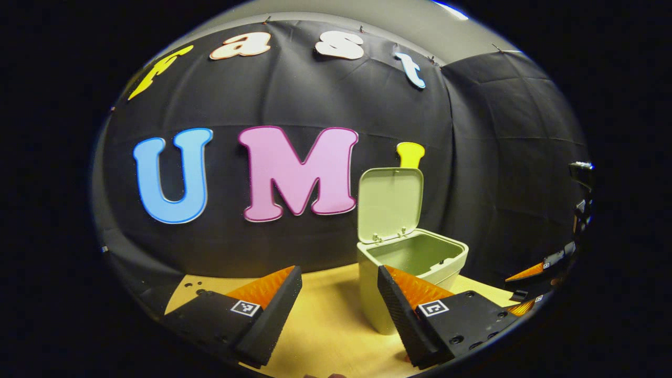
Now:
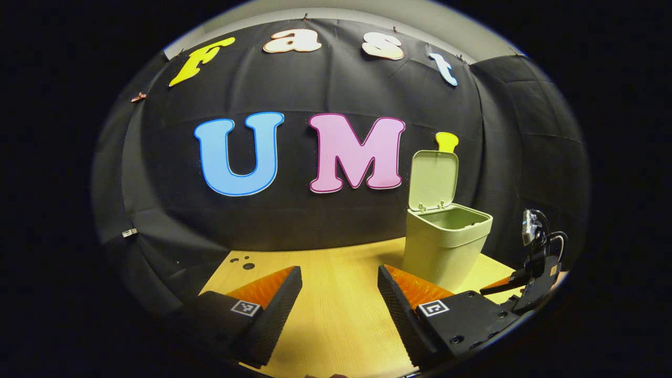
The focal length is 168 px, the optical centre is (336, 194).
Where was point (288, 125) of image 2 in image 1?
[218, 142]
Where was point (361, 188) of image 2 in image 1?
[306, 214]
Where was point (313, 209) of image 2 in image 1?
[253, 238]
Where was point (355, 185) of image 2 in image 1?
[297, 211]
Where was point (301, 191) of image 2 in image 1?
[238, 220]
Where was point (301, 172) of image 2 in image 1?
[235, 198]
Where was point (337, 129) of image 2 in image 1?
[272, 146]
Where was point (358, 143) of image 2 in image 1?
[298, 161]
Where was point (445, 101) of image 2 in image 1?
[410, 106]
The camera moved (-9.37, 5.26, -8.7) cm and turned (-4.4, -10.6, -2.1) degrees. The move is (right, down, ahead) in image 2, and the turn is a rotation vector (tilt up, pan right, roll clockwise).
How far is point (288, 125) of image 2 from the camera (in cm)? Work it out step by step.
In image 1: (218, 142)
Lens distortion: too large to triangulate
Estimated depth ≈ 48.3 cm
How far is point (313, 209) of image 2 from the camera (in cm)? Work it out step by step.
In image 1: (253, 238)
Lens distortion: too large to triangulate
Estimated depth ≈ 60.7 cm
